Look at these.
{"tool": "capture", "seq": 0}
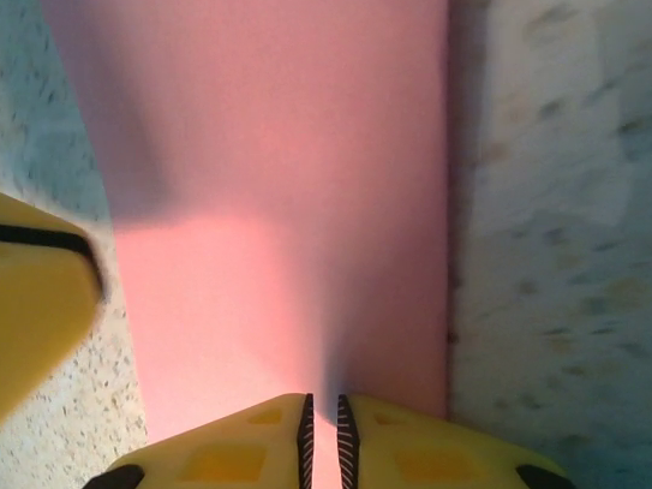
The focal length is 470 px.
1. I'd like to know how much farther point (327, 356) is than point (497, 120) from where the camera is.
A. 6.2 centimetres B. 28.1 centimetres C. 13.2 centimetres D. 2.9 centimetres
D
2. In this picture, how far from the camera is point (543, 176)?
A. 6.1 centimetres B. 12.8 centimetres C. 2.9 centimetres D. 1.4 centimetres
A
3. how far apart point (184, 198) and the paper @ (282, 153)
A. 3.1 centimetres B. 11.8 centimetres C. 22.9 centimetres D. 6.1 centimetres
A
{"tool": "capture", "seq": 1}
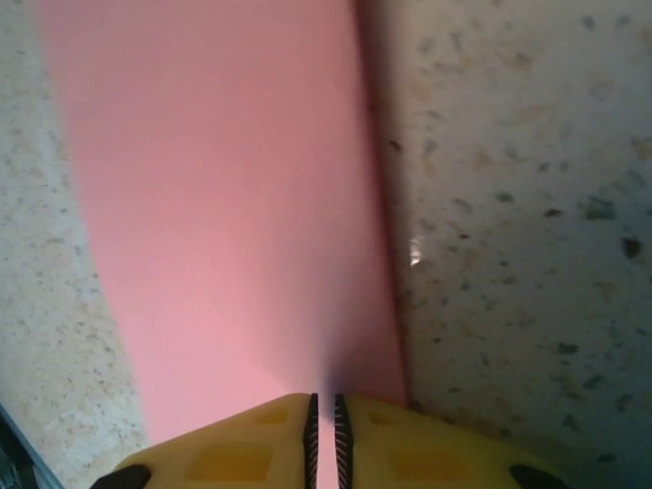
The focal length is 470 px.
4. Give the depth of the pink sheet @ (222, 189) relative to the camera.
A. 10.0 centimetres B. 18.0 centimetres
A
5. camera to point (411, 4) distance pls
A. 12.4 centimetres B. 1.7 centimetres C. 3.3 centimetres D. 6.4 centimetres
D
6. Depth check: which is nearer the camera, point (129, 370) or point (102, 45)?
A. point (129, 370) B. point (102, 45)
B
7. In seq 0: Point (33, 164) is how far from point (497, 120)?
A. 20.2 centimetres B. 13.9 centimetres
B
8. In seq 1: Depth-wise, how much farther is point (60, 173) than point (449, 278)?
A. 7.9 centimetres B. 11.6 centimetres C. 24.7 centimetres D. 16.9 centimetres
A
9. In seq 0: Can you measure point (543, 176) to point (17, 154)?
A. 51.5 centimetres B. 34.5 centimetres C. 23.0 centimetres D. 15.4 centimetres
D
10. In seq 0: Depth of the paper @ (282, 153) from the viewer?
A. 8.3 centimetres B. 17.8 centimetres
A
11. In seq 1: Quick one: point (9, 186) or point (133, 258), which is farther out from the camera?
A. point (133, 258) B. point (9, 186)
B
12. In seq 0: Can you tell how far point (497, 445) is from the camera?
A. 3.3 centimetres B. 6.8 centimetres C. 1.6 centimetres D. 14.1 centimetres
B
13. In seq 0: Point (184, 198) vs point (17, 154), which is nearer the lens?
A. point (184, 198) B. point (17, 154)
A
